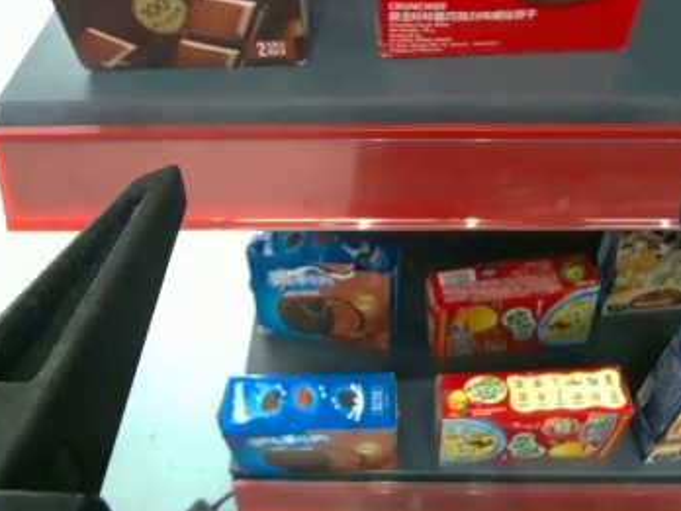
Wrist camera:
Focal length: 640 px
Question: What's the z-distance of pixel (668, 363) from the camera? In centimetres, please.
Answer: 46.1 cm, roughly.

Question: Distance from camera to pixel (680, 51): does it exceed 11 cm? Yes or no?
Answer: yes

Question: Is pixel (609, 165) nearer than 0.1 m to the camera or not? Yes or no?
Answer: no

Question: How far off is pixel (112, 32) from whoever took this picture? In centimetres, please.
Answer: Roughly 23.6 cm.

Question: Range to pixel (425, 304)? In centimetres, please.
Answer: That's 61.8 cm.

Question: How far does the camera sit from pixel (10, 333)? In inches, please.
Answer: About 3.5 in from the camera.

